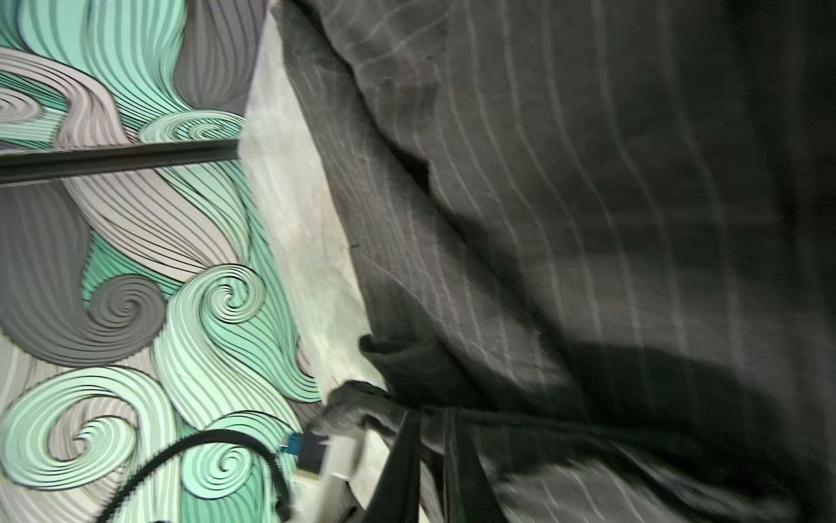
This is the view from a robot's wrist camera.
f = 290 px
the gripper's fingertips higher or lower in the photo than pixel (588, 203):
lower
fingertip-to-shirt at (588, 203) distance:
8.0cm
